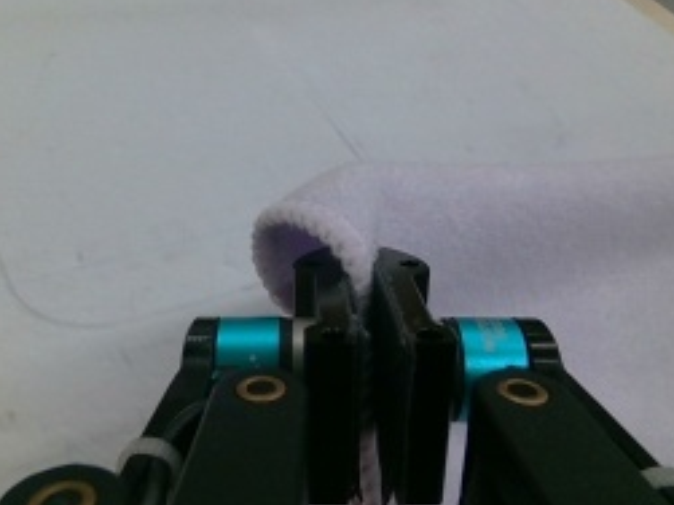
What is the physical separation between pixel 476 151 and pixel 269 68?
10.6 centimetres

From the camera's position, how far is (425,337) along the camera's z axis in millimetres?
81

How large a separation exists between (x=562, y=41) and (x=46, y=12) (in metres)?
0.309

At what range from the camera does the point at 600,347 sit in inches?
8.23

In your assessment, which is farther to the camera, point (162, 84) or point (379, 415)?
point (162, 84)

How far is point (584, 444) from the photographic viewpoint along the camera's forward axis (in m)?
0.063

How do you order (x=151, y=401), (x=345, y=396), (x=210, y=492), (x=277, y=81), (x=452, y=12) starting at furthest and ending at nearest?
(x=452, y=12) → (x=277, y=81) → (x=151, y=401) → (x=345, y=396) → (x=210, y=492)

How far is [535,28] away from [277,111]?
8.77 inches

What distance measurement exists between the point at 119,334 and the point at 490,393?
12.8 centimetres

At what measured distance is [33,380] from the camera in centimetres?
15.3

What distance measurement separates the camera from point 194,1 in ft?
0.990

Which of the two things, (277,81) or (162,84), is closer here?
(162,84)

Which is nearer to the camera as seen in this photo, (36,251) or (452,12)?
(36,251)

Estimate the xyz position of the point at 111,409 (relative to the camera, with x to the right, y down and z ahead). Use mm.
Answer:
(-62, 43, 154)

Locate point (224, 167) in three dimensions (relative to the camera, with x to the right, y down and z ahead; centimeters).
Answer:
(-4.5, -3.3, 22.8)

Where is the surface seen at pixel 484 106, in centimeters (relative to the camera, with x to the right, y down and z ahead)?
(7.6, -7.6, 31.1)

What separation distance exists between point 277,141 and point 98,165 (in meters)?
0.074

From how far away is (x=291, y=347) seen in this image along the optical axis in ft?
0.275

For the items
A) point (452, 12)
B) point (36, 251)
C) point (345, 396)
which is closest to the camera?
point (345, 396)

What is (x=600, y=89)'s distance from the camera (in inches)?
14.23

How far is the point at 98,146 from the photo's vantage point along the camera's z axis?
0.708 ft

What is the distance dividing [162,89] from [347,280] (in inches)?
7.20

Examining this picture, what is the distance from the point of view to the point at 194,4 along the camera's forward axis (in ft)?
0.986
